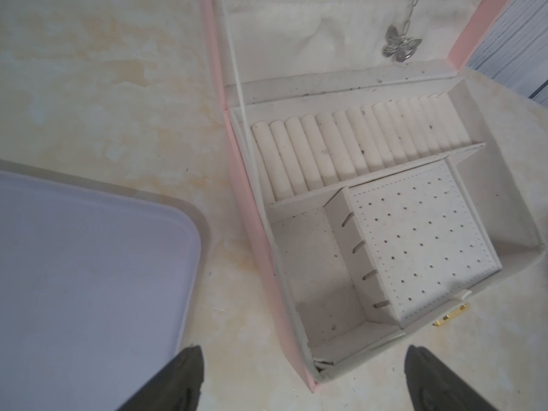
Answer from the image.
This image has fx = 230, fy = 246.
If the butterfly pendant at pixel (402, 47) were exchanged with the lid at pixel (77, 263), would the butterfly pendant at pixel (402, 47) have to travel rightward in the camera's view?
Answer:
no
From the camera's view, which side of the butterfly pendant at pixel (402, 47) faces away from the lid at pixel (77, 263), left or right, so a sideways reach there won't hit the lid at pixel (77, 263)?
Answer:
right
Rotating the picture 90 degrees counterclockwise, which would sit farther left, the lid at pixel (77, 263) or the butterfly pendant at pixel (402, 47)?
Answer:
the butterfly pendant
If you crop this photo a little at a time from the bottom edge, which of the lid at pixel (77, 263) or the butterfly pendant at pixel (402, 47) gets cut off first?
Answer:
the lid
